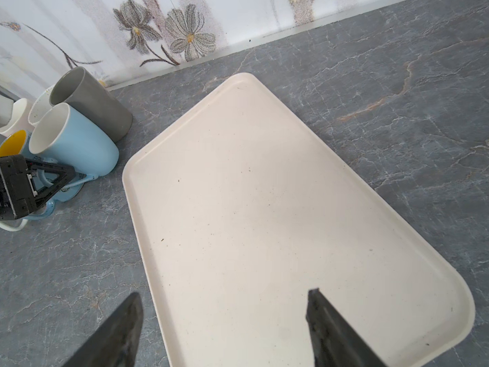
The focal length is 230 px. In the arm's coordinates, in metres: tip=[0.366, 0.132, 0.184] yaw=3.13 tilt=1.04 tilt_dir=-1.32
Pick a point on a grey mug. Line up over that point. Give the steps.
Grey mug: pixel (97, 108)
Where the gripper would land: (291, 314)
Gap right in the image ≈ -0.275 m
Gap up in the image ≈ 0.292 m
Image right, in the arm's axes = (cos(yaw), sin(yaw)) = (cos(3.13), sin(3.13)) = (-1.000, 0.012)
Image up, in the arm's axes = (-sin(yaw), cos(yaw)) = (-0.012, -1.000)
Move = gap right * image right + gap up * image up = -0.275 * (-1.000, 0.012) + 0.292 * (-0.012, -1.000) = (0.271, -0.295) m
Target = tip + move = (0.366, 0.132) + (0.271, -0.295) = (0.637, -0.163) m
Distance to move = sqrt(0.271^2 + (-0.295)^2) = 0.401 m
Lined up before the move (within 0.02 m)? 0.401 >= 0.02, so no
